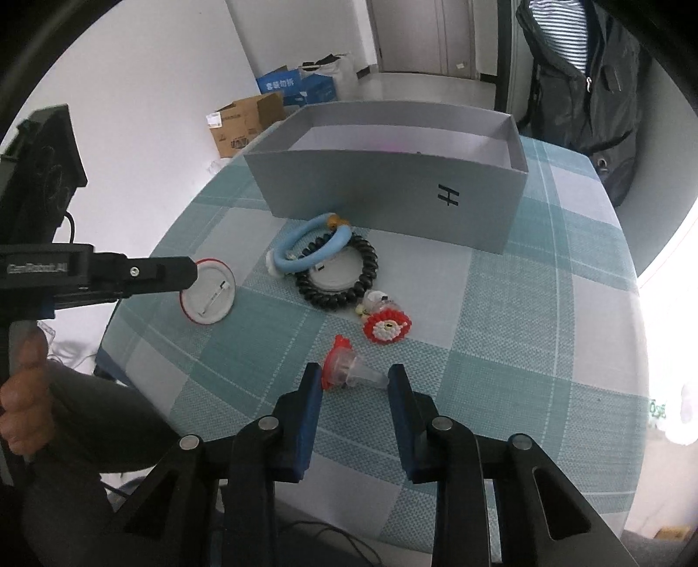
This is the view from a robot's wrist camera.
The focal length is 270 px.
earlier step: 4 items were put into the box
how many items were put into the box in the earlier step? 4 items
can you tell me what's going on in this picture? a black two-fingered gripper is reaching over a table with a checked cloth, where hair ties, a round pin badge and small trinkets lie in front of an open grey box.
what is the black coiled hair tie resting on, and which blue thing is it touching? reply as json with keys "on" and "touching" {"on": "tablecloth", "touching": "light blue band"}
Guess how far the grey box at [393, 192] is from the lens. [centimetres] No need to be exact. Depth: 15 cm.
depth check: the spot at pixel [139, 369] beyond the checked tablecloth at [502, 332]? Return a boolean. True
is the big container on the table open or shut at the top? open at the top
For this image, determine the depth of the red-and-white beaded charm at [387, 328]. [centimetres] No need to be exact. 13 cm, roughly.
